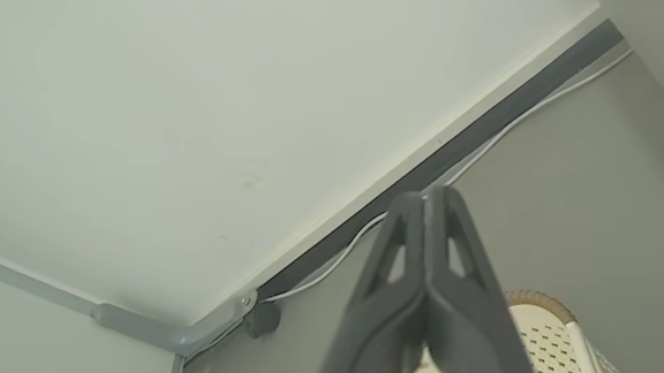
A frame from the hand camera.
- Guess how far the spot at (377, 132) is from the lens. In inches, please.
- I'd say 34.3 inches.
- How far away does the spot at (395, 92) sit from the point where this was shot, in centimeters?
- 82.3 centimeters.
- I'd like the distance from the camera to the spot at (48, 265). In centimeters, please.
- Roughly 104.0 centimeters.
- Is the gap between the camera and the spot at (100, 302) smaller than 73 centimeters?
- Nope.
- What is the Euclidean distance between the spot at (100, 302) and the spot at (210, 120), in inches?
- Roughly 17.9 inches in a straight line.
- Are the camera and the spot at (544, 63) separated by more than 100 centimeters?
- Nope.
